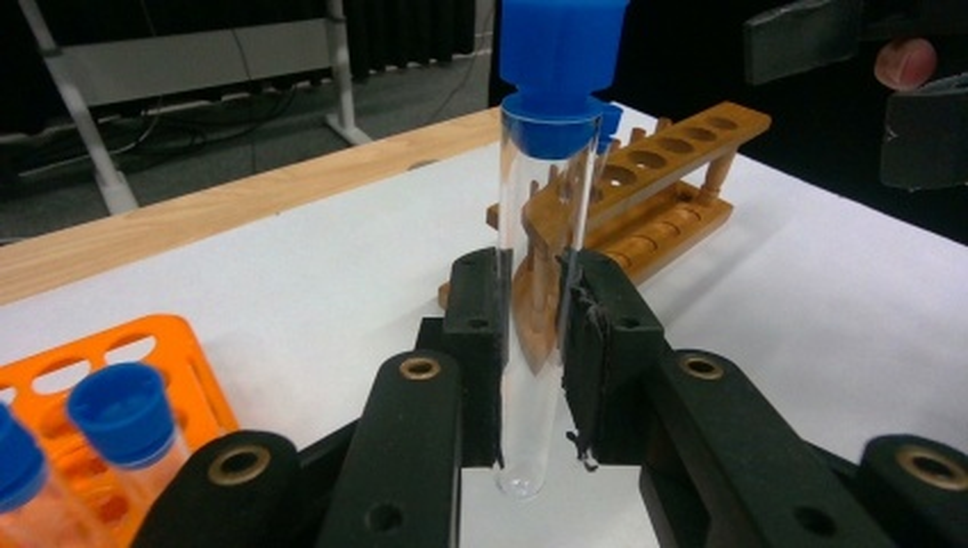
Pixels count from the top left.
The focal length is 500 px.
The span of the blue cap seen at (119, 409) along its longest direction is 21 mm.
In the depth comparison of the orange plastic rack and the blue cap seen at (119, 409), the closer one is the blue cap.
